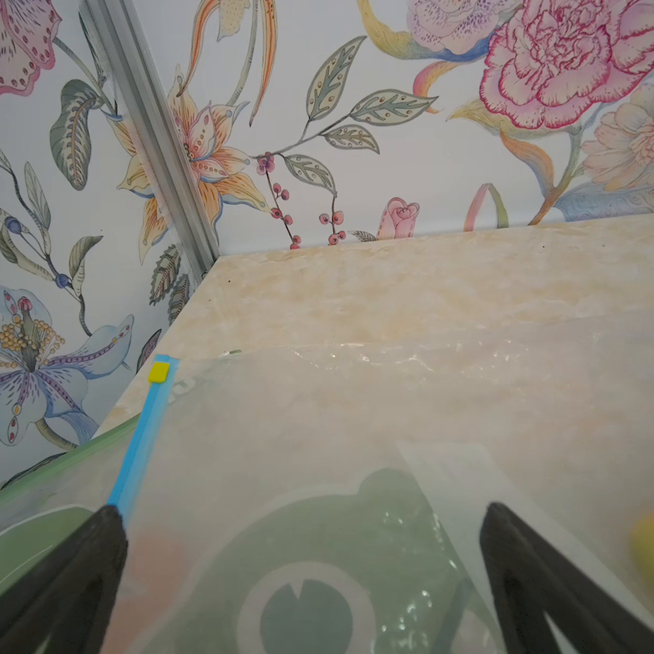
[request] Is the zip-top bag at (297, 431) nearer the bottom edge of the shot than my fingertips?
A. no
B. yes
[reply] A
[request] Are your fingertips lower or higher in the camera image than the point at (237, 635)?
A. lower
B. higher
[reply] B
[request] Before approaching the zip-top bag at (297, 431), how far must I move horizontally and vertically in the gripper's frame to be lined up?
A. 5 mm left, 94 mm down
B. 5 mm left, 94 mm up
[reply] A
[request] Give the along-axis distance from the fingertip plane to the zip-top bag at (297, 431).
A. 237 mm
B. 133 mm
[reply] B
